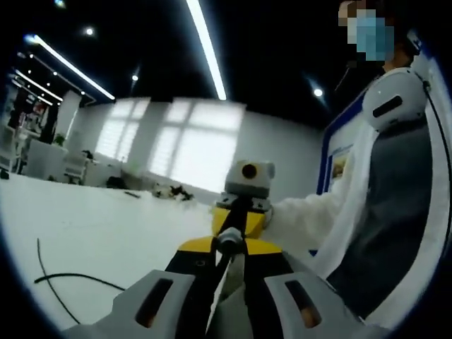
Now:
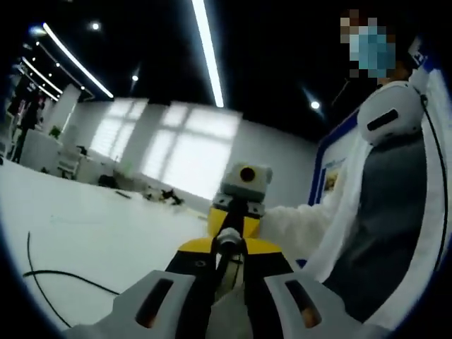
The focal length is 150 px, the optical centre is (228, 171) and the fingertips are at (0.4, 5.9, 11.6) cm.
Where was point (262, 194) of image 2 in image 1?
[266, 189]
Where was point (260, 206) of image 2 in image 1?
[265, 201]
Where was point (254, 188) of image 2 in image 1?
[257, 185]
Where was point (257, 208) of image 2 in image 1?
[262, 204]
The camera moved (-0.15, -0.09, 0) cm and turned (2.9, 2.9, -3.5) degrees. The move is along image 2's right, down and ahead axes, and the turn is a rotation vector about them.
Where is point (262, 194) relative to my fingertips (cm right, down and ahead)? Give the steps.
Same point in image 1: (266, 189)
Lens distortion: small
With the camera's turn undone = (266, 189) rotated by (-2.9, -2.9, 3.5) degrees = (257, 199)
Disparity in x = 257 - 262 = -5 px, too small to triangulate
Depth by eye: about 25.2 cm
Right of the camera: about 5.9 cm
Down from the camera: about 4.0 cm
Offset = (right, down, depth) - fingertips = (5.9, 4.0, 25.2) - (0.4, 5.9, 11.6) = (5.5, -1.9, 13.6) cm
Would closing now pinch that exact spot? no
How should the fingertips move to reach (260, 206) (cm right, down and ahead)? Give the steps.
Same point in image 1: (265, 201)
Lens distortion: small
With the camera's turn undone = (265, 201) rotated by (-2.9, -2.9, 3.5) degrees = (255, 211)
Disparity in x = 255 - 260 = -5 px, too small to triangulate
Depth by eye: about 24.3 cm
Right of the camera: about 5.4 cm
Down from the camera: about 5.9 cm
Offset = (right, down, depth) - fingertips = (5.4, 5.9, 24.3) - (0.4, 5.9, 11.6) = (5.0, 0.0, 12.7) cm
Would closing now pinch that exact spot? no
